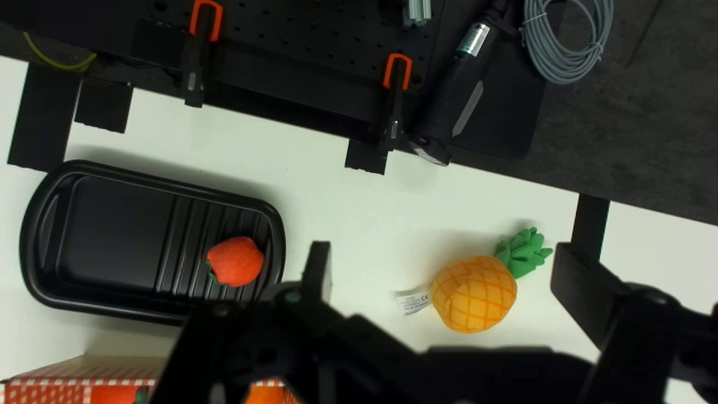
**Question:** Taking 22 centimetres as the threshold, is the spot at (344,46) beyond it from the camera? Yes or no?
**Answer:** Yes

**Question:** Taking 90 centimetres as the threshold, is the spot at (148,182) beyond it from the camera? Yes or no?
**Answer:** No

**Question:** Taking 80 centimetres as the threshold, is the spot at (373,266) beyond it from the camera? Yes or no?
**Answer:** No

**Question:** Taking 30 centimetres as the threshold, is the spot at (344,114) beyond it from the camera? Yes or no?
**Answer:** Yes

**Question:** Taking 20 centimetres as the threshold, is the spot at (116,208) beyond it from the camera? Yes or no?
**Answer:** Yes

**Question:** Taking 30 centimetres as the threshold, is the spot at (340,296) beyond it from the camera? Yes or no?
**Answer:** Yes

